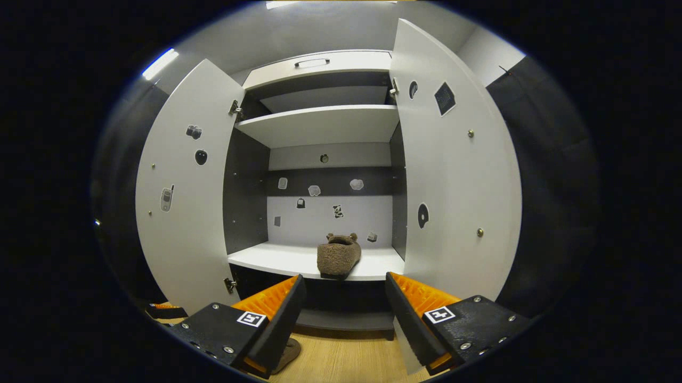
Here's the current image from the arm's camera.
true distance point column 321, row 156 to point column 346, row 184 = 17.1 centimetres
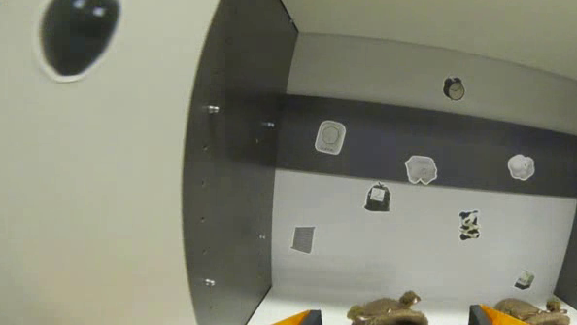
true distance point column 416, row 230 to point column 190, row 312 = 34.4 centimetres
